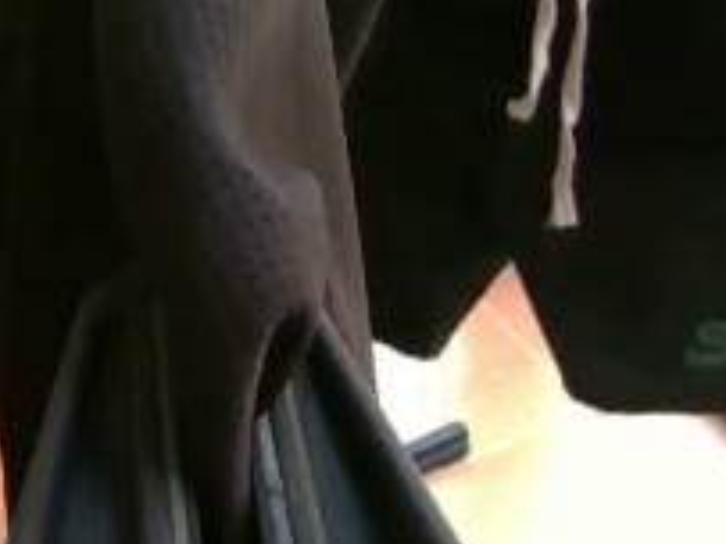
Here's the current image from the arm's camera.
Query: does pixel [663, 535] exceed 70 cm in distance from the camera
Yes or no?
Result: yes
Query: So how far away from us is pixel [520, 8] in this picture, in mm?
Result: 583 mm
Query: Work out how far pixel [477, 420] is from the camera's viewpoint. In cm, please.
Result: 150.8 cm
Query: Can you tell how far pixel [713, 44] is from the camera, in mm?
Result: 583 mm
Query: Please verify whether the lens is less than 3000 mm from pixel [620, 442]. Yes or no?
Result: yes
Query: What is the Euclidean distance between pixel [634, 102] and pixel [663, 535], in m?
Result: 0.868 m
